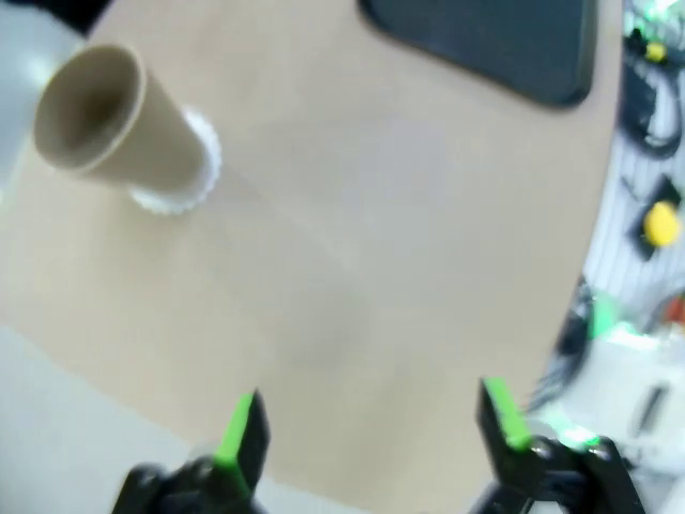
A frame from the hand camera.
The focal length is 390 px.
In camera coordinates, the spot at x=232, y=49 has a depth of 33 cm.
Looking through the camera, the spot at x=102, y=417 is about 35 cm away.
The range from the camera to the spot at x=290, y=240 is 33 cm.
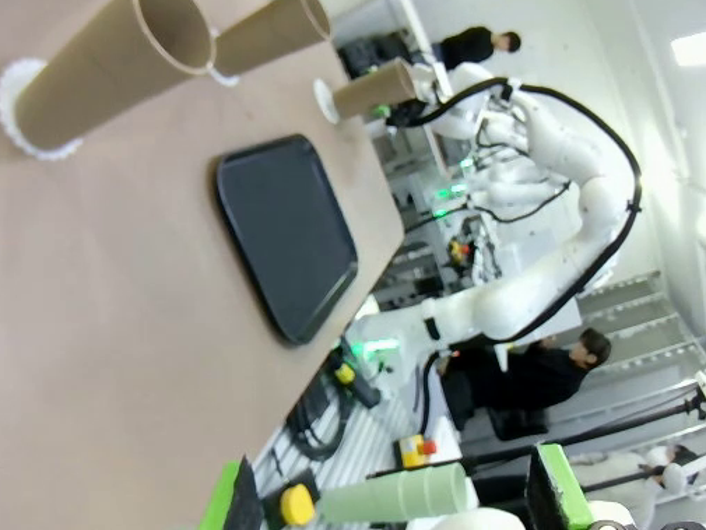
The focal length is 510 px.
In camera coordinates, the spot at x=470, y=230 has a depth of 305 cm.
Looking through the camera, the spot at x=137, y=339 is about 41 cm away.
The range from the camera to the spot at x=249, y=190 is 65 cm.
